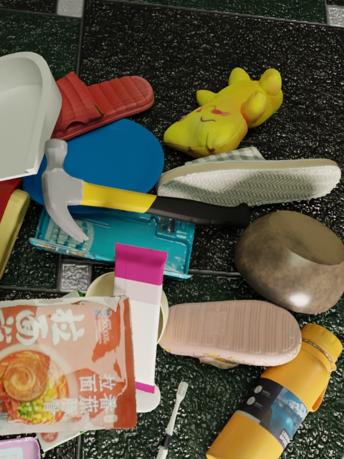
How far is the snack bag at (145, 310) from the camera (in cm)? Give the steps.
Endpoints: (150, 249), (137, 389)
Physical span ≈ 18.1 cm
Span in pixels = √((150 - 137)² + (389 - 249)²) = 141 px
Focal length ≈ 580 px
Distance = focal length × physical span / span in pixels = 580 × 18.1 / 141 = 74.5 cm
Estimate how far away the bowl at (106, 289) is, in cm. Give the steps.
Endpoints: (93, 280), (166, 325)
Physical span ≈ 11.8 cm
Span in pixels = √((166 - 93)² + (325 - 280)²) = 86 px
Distance = focal length × physical span / span in pixels = 580 × 11.8 / 86 = 79.6 cm
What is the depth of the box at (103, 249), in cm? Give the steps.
Endpoints: (39, 220), (191, 252)
Physical span ≈ 22.2 cm
Span in pixels = √((191 - 39)² + (252 - 220)²) = 155 px
Distance = focal length × physical span / span in pixels = 580 × 22.2 / 155 = 83.1 cm
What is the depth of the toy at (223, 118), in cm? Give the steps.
Endpoints: (181, 151), (272, 68)
Physical span ≈ 19.7 cm
Span in pixels = √((272 - 181)² + (151 - 68)²) = 123 px
Distance = focal length × physical span / span in pixels = 580 × 19.7 / 123 = 92.9 cm
